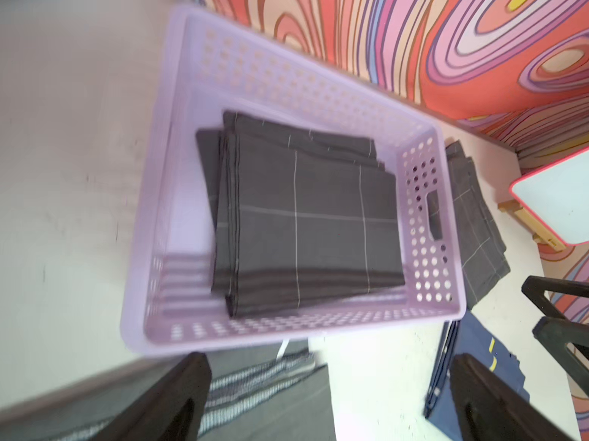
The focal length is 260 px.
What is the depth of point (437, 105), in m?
0.545
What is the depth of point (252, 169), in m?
0.273
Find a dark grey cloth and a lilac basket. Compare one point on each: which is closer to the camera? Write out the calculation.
Dark grey cloth: pixel (485, 266), depth ≈ 47.0 cm
Lilac basket: pixel (225, 68), depth ≈ 26.4 cm
Depths: 26.4 < 47.0
Answer: lilac basket
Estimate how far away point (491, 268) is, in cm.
47.8
